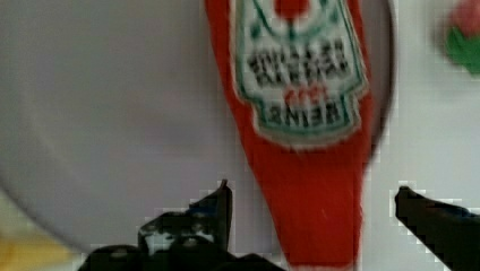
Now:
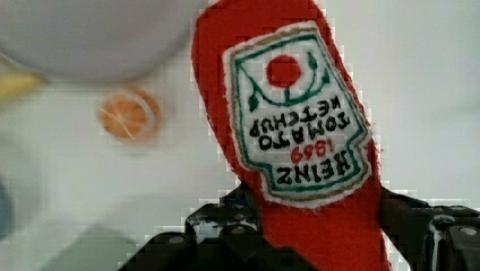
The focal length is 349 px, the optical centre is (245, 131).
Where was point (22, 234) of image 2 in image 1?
out of view
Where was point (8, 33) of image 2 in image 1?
out of view
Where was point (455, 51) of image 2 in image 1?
out of view
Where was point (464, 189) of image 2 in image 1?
out of view
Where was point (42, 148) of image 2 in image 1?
out of view
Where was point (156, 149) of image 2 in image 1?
out of view
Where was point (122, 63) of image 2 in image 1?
out of view
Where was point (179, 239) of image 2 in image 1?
on the gripper
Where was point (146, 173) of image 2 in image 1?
out of view
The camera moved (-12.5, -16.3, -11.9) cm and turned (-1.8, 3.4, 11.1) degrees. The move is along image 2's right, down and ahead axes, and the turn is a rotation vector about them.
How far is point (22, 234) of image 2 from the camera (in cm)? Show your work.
Match in image 1: out of view, so can't triangulate
Depth ≈ 31.4 cm
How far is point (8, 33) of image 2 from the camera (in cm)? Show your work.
Match in image 1: out of view, so can't triangulate
Depth ≈ 32.7 cm
